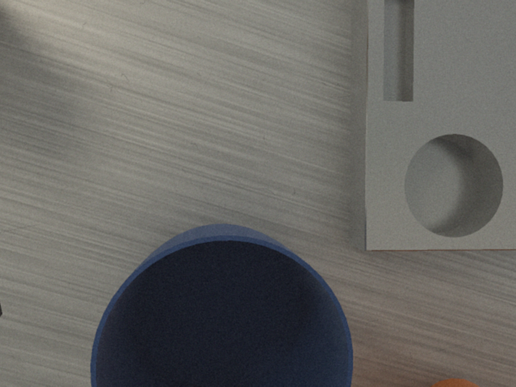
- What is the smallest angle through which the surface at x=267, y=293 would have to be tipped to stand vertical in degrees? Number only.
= 90
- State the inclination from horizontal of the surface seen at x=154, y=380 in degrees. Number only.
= 87
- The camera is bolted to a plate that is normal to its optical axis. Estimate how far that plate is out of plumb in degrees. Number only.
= 85
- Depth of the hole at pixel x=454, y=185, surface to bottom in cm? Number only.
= 2.1
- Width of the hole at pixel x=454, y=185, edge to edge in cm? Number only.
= 4.1
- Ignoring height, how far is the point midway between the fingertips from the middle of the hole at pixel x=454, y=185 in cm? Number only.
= 8.2
